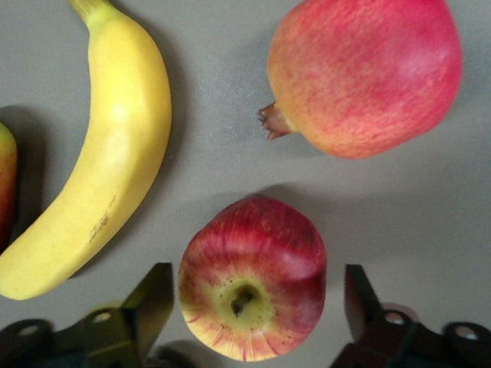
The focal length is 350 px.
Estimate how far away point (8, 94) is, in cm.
21.6
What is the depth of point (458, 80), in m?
0.127
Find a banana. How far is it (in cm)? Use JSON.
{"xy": [99, 149], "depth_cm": 17.3}
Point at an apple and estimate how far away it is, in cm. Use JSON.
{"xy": [251, 278], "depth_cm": 14.3}
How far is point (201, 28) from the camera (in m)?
0.193
